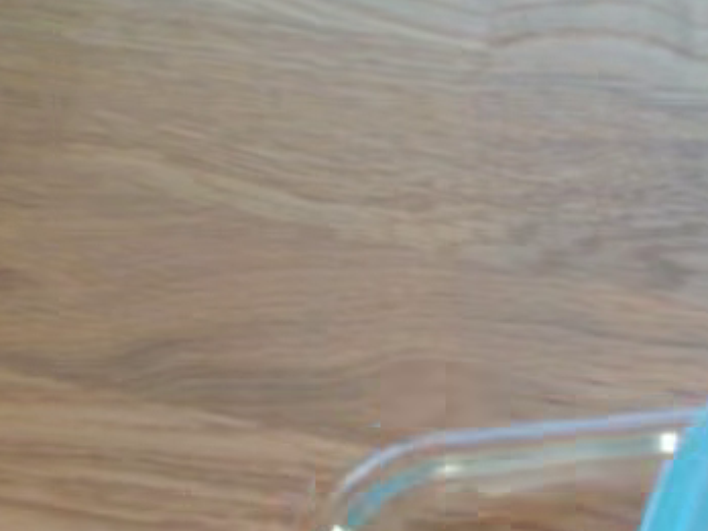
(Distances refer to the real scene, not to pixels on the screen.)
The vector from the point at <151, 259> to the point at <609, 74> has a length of twelve centimetres.
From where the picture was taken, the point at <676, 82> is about thirty centimetres away.
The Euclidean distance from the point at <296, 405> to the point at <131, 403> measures four centimetres.
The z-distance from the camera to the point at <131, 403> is thirty centimetres.
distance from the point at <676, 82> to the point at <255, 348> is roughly twelve centimetres
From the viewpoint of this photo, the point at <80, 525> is thirty centimetres away.
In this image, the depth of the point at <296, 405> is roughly thirty centimetres.
